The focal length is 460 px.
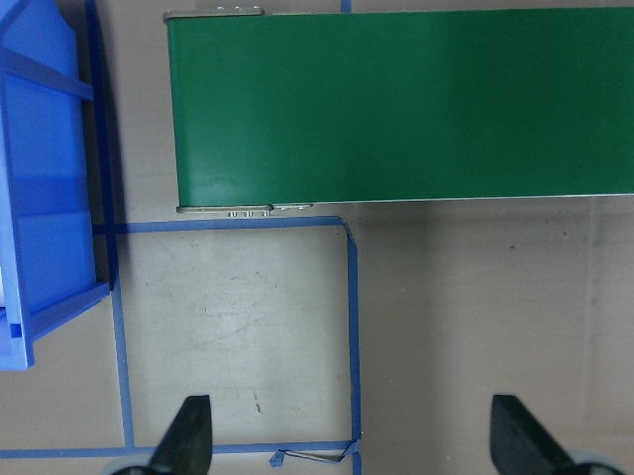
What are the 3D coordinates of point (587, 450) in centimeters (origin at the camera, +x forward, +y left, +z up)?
(49.0, -28.7, -22.7)

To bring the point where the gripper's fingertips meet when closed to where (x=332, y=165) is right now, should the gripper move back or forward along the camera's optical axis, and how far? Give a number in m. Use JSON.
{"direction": "forward", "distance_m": 0.221}

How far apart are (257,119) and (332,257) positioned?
158 mm

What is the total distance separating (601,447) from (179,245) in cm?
49.3

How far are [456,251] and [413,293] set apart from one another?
0.06 meters

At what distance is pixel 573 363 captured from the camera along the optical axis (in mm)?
477

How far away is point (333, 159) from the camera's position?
381 mm

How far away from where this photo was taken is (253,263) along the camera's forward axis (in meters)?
0.46

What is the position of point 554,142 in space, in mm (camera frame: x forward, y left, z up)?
(381, -195, 81)

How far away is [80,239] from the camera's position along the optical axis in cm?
43.4

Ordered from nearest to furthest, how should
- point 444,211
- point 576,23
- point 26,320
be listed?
point 26,320, point 576,23, point 444,211

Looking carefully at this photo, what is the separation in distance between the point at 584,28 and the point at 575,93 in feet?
0.17

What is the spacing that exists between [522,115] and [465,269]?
0.16 m

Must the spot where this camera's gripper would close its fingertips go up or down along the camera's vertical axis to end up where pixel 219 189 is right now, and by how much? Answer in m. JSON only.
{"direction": "up", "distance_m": 0.099}

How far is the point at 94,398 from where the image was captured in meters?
0.48

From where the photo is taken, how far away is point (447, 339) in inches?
18.64

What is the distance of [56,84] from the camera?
1.238ft

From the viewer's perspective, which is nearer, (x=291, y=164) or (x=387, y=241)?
(x=291, y=164)

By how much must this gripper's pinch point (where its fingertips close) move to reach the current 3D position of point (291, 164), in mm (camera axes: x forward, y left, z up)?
(221, 36, 120)

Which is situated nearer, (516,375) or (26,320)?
(26,320)

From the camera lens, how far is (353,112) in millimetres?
377

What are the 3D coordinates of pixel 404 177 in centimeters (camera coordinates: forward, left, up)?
(38.2, -7.1, 5.1)

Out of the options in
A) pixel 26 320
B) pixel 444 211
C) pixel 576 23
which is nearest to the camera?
pixel 26 320

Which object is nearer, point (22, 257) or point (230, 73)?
point (22, 257)

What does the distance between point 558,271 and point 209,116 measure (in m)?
0.37

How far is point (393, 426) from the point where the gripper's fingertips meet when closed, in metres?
0.36

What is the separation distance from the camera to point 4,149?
312 millimetres
